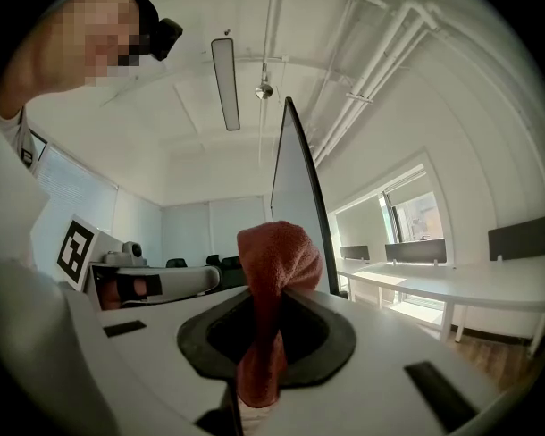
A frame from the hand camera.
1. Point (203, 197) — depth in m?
2.8 m
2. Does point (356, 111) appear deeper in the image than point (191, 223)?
no
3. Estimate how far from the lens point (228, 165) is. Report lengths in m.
3.0 m
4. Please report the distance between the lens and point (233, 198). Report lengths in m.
2.9 m
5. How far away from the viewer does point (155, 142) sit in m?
2.3 m
